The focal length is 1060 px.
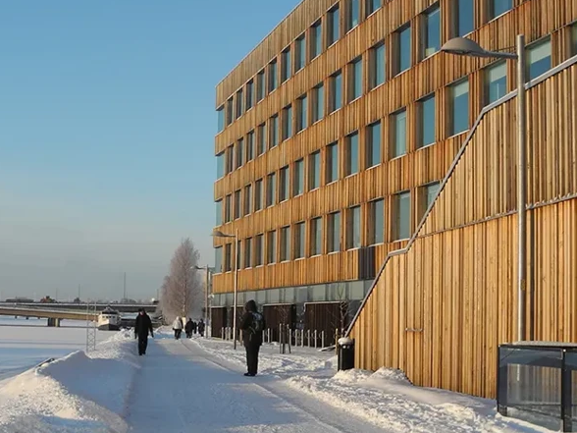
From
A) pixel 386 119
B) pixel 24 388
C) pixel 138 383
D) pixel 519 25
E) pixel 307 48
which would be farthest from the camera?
pixel 307 48

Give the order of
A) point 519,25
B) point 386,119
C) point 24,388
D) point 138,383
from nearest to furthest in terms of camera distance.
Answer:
point 24,388, point 138,383, point 519,25, point 386,119

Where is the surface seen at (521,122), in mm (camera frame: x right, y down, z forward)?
(3395, -1384, 15990)

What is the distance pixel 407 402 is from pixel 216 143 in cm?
5319

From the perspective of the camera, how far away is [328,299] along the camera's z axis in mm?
46083

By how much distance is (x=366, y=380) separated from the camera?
21.2 meters

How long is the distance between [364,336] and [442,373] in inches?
172

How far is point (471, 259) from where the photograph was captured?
64.0 ft

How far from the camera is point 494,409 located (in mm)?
16042

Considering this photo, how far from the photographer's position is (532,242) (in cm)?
1761

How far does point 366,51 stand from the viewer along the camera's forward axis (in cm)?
4231

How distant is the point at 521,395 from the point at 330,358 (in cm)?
2095

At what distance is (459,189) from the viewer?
20324 millimetres

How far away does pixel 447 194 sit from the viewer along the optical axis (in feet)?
68.5

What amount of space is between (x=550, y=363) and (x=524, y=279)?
2299mm

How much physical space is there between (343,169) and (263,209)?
13.6 meters

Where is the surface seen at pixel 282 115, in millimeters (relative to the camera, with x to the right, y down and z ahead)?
(-341, -5125, 54047)

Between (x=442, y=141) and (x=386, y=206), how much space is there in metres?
5.00

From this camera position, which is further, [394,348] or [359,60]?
[359,60]

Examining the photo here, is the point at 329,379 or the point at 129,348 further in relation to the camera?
the point at 129,348

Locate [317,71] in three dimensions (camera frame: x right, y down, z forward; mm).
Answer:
(1287, -6574, 48379)

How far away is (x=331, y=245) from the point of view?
151ft

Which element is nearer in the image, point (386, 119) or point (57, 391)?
point (57, 391)
